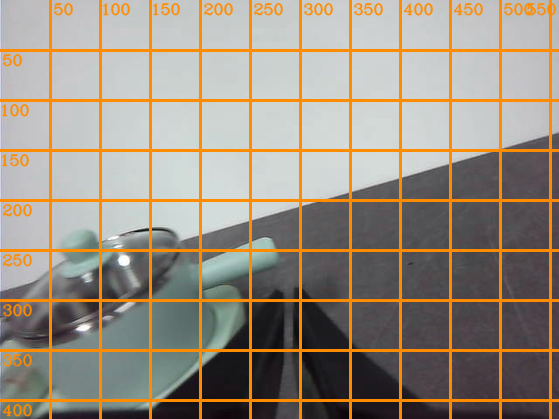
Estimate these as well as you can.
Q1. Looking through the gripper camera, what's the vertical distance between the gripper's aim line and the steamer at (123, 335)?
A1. down by 133 mm

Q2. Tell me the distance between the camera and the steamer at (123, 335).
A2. approximately 309 mm

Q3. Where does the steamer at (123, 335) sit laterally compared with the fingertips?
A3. left by 128 mm

